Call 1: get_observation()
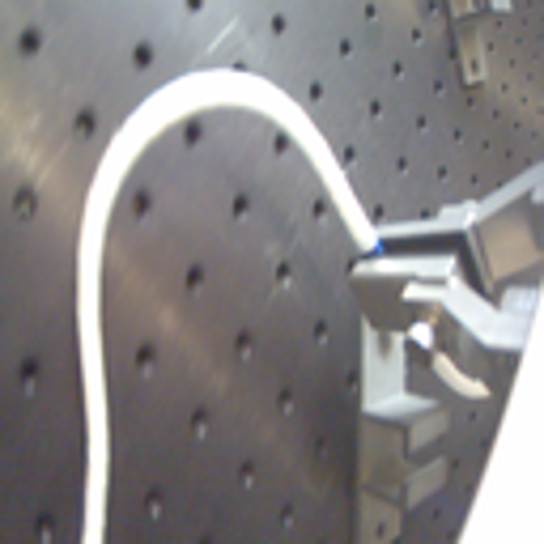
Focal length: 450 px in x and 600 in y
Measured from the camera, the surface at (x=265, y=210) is 158 millimetres away.
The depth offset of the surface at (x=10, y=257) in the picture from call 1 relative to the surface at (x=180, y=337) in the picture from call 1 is -31 millimetres.
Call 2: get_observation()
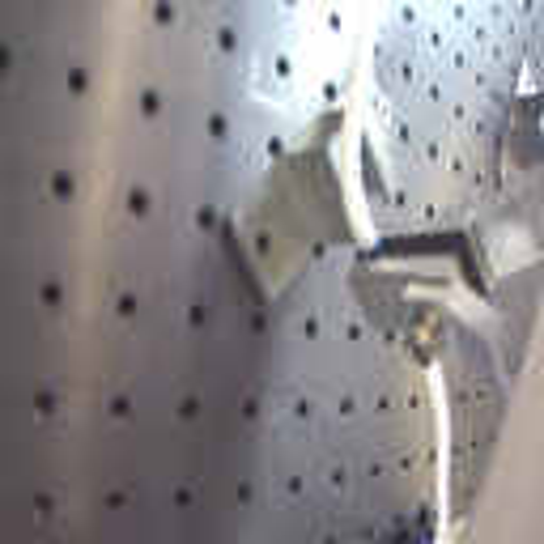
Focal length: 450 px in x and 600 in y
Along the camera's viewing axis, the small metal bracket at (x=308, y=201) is 162 millimetres out.
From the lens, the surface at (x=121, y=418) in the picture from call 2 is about 134 millimetres away.
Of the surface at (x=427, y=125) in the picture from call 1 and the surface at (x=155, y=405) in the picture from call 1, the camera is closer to the surface at (x=155, y=405) in the picture from call 1.
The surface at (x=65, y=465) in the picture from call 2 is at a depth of 121 millimetres.
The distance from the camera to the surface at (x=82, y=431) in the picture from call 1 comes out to 120 millimetres.
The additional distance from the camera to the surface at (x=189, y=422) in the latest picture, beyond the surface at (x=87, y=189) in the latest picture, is 22 millimetres.
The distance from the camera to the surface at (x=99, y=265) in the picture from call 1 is 124 millimetres.
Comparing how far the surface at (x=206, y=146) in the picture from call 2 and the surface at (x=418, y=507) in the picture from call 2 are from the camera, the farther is the surface at (x=418, y=507) in the picture from call 2.
